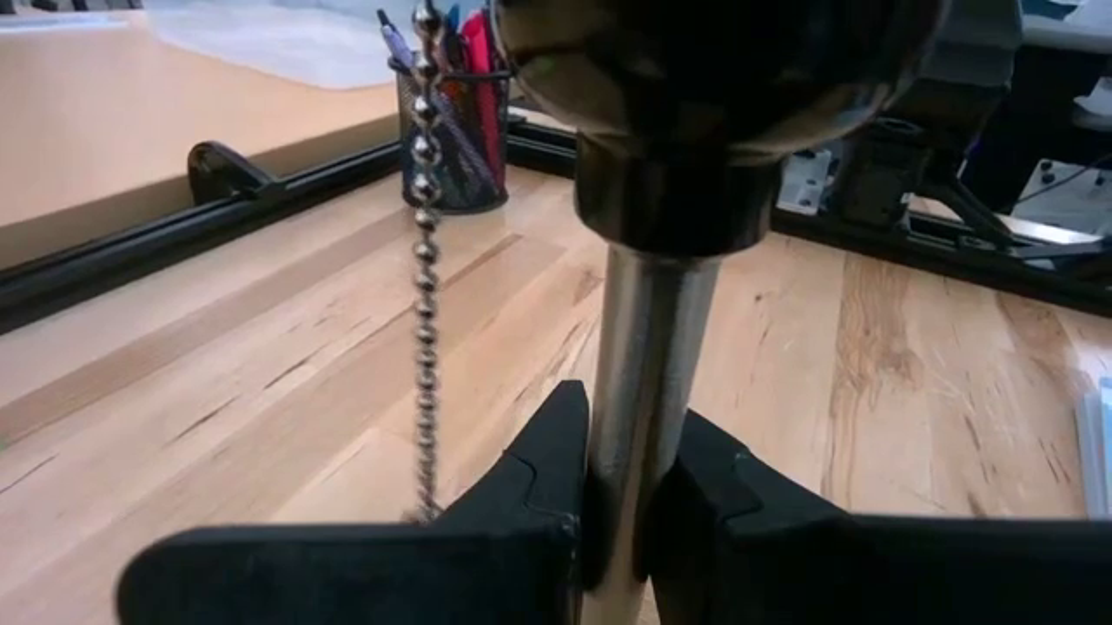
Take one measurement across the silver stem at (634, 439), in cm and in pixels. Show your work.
Physical size ~ 1.1 cm
Endpoints: (590, 434), (677, 444)
Apparent size = sqrt((677 - 590)**2 + (444 - 434)**2) = 88 px
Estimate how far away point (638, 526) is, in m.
0.074
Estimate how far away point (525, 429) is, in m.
0.083
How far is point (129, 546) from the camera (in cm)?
18.8
